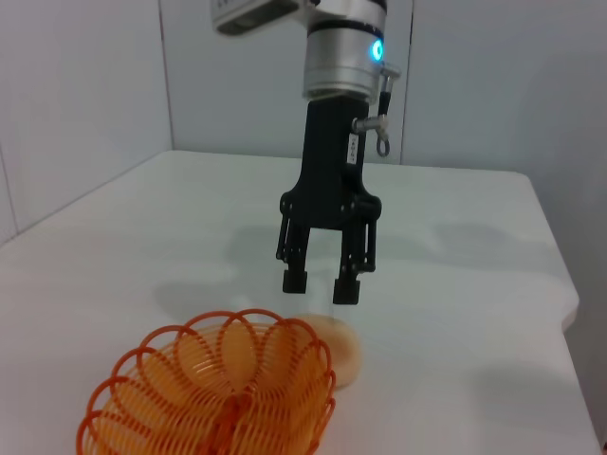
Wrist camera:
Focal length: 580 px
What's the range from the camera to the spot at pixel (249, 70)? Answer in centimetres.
Close to 89.1 cm.
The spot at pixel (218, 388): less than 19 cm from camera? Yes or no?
no
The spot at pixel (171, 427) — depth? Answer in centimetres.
I'd say 36.2 cm.
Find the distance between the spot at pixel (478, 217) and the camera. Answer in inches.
Depth: 28.0 in.
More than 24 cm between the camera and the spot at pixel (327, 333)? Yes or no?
yes
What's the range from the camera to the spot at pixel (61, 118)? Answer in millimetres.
691 mm or so.
